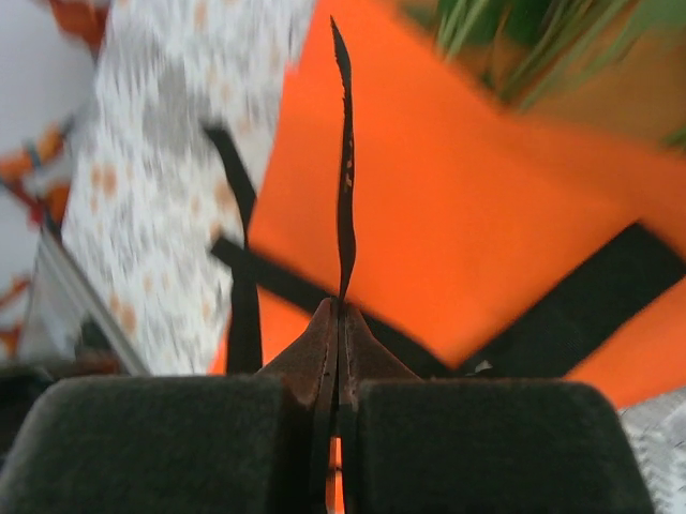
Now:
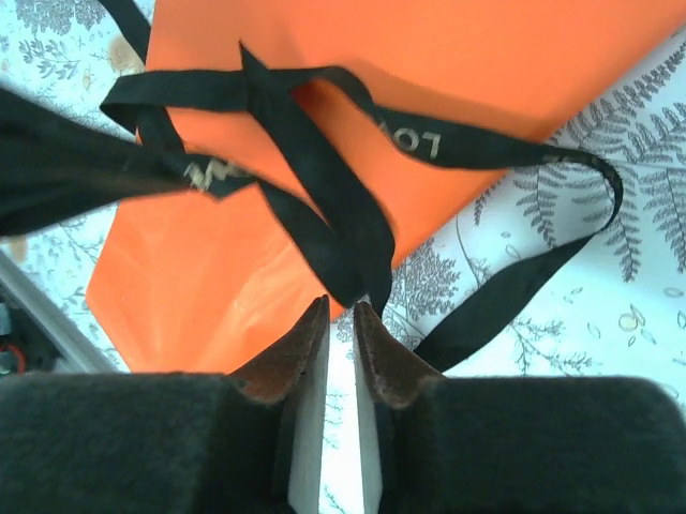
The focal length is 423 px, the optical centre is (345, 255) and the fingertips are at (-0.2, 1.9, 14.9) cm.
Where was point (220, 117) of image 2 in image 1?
[300, 313]
